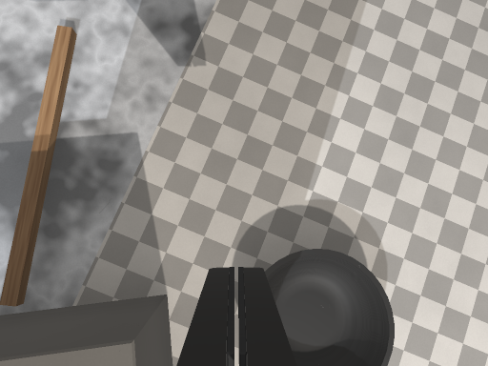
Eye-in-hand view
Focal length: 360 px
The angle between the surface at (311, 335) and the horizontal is 0°.
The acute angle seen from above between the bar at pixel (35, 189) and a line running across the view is 83°.
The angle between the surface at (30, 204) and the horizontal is 0°.
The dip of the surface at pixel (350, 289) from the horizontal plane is 47°.
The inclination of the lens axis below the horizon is 81°.
